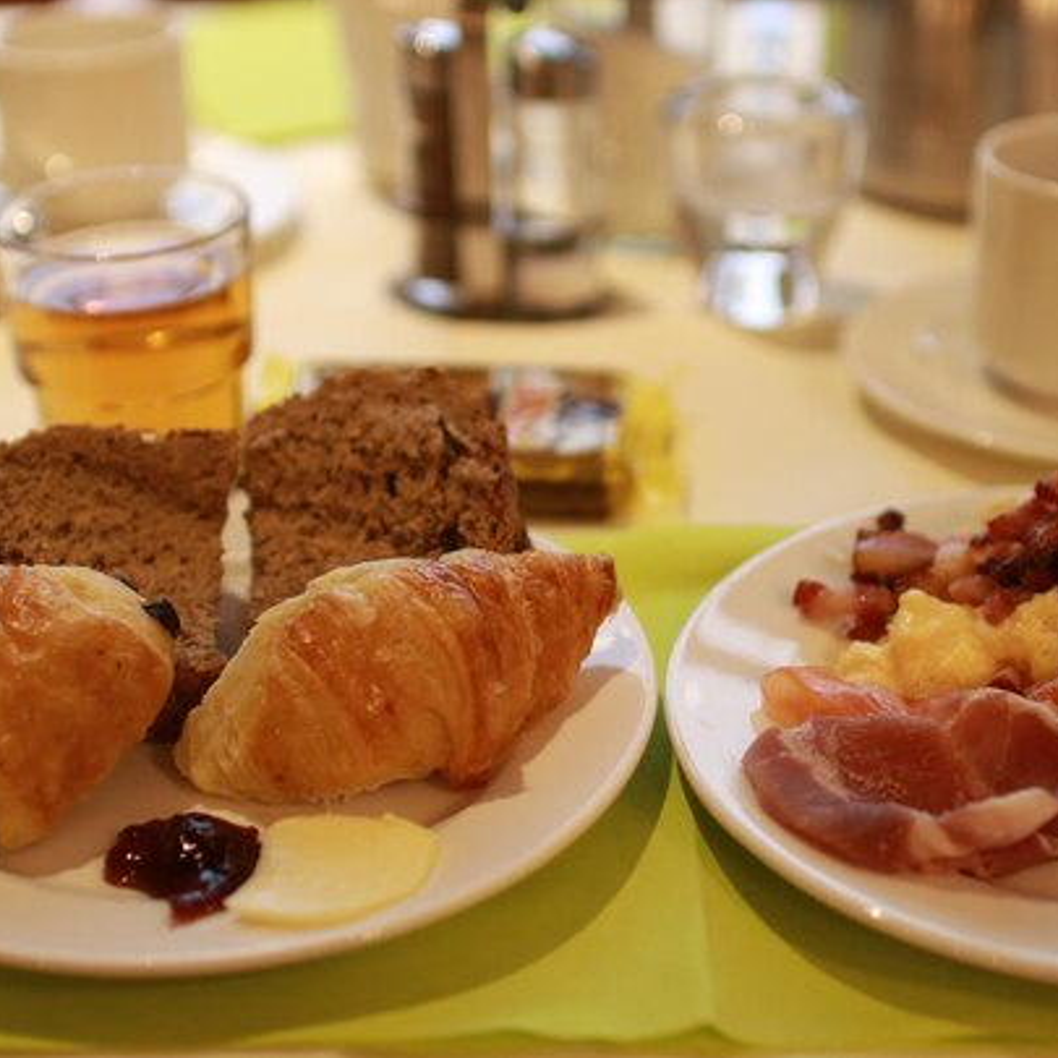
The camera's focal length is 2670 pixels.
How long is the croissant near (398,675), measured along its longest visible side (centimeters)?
11.6 centimeters

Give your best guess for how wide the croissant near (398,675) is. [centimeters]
5.9 centimeters

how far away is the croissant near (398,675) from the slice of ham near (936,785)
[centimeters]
13.4 centimeters

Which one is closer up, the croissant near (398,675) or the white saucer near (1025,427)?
the croissant

